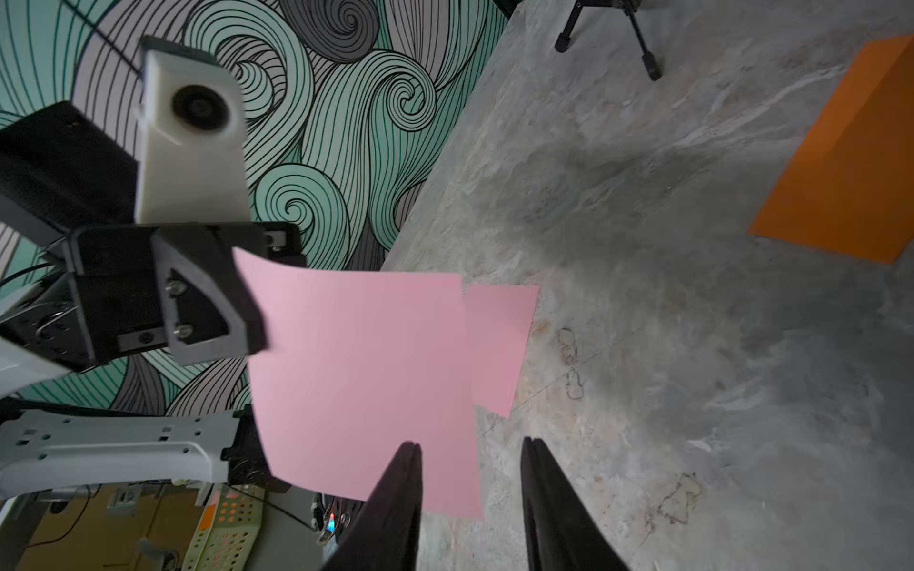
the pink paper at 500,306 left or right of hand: right
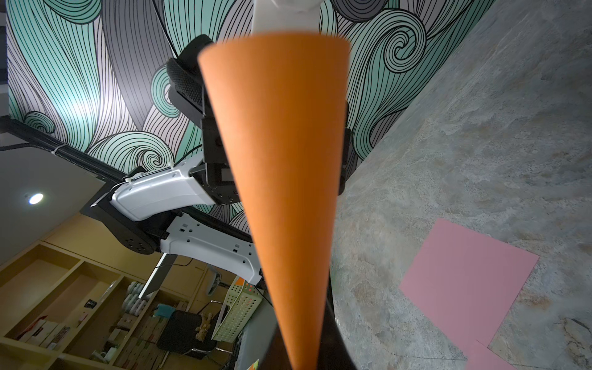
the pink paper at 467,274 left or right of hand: right
